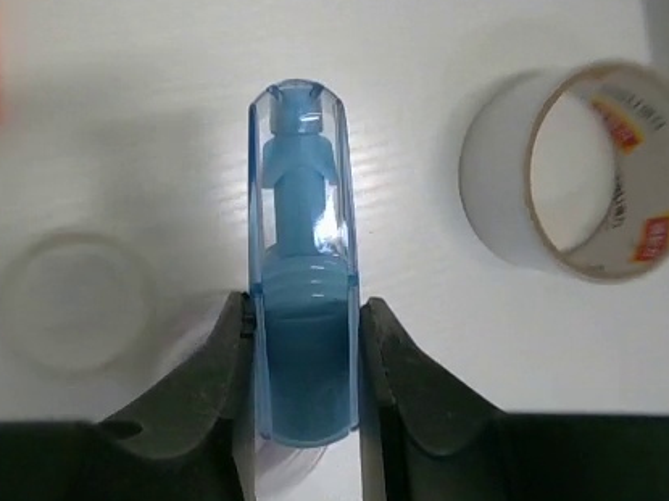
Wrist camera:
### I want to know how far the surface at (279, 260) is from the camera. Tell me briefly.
The surface at (279, 260) sits 12.7 cm from the camera.

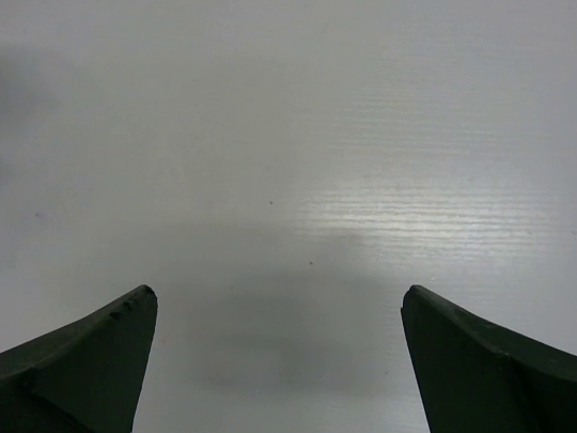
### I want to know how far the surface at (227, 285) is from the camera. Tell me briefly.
The surface at (227, 285) sits 28.3 cm from the camera.

